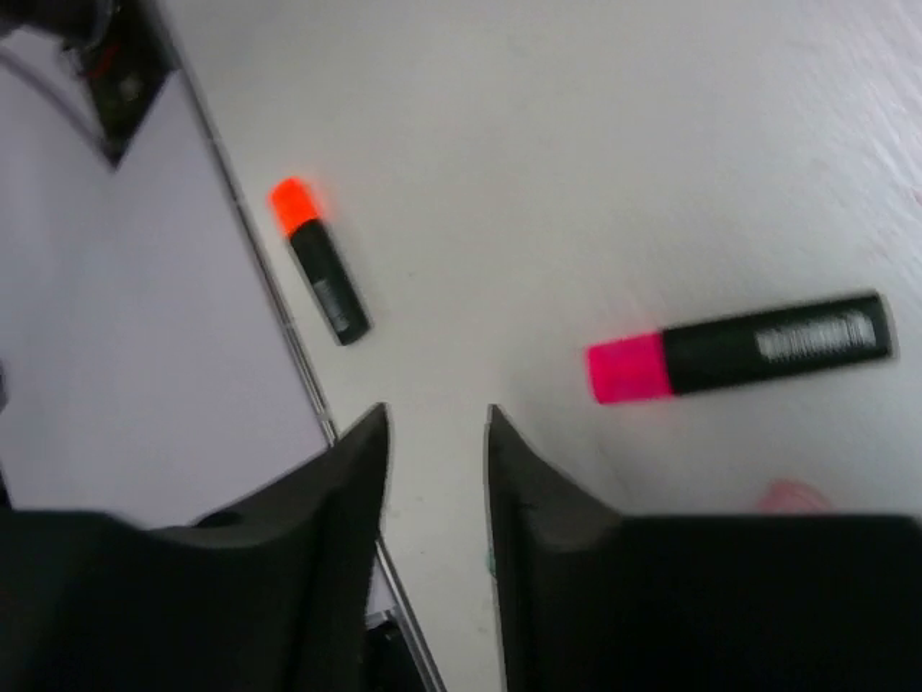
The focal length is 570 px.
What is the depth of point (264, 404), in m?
0.389
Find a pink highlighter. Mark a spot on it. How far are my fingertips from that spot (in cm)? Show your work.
Where the fingertips would meet: pixel (437, 417), depth ≈ 14.9 cm
Pink highlighter: pixel (735, 351), depth ≈ 20.5 cm
Ahead = object depth - fingertip depth = 20.5 - 14.9 = 5.6 cm
Right of the fingertips ≈ 10.6 cm
Down from the fingertips ≈ -1.8 cm
Distance = sqrt(ahead^2 + right^2 + down^2) = sqrt(5.6^2 + 10.6^2 + (-1.8)^2) = 12.1 cm
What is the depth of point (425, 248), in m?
0.299
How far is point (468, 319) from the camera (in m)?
0.288
